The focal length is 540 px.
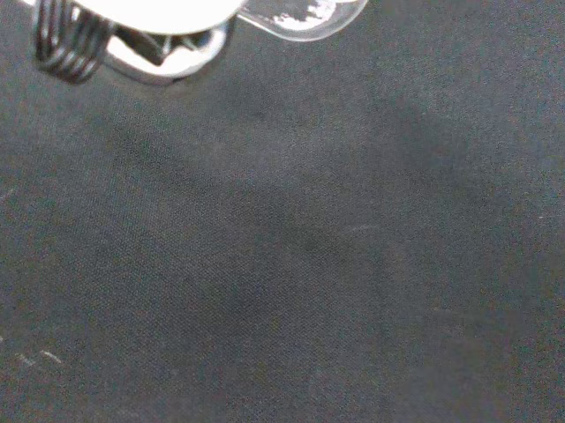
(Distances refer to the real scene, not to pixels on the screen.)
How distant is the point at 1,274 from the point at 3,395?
3.4 centimetres

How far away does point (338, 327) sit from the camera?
0.175m

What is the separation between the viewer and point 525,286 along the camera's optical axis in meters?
0.198

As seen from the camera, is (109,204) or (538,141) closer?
(109,204)

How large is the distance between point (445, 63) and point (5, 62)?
16.7cm

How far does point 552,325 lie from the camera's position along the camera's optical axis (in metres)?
0.194

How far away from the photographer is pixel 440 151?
0.210m

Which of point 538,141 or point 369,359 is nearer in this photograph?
point 369,359

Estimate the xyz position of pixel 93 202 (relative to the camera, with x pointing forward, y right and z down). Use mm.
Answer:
(170, -60, -3)

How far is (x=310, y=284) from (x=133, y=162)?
0.232 ft

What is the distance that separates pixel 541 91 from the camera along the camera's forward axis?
23.6 centimetres

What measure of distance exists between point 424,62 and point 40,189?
15.5 centimetres

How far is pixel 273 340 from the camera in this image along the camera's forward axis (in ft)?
0.551

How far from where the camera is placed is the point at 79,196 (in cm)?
17.0

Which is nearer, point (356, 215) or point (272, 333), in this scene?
point (272, 333)

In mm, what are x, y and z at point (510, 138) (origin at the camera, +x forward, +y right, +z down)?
(221, 92, -30)

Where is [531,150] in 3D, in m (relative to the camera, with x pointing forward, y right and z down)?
(0.222, 0.100, -0.025)

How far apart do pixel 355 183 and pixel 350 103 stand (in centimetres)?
3.4

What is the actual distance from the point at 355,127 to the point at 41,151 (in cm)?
10.9

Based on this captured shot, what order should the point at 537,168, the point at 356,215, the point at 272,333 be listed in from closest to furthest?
the point at 272,333 → the point at 356,215 → the point at 537,168

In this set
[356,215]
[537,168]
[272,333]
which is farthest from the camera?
[537,168]

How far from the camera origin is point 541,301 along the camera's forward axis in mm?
197

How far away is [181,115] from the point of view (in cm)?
18.9
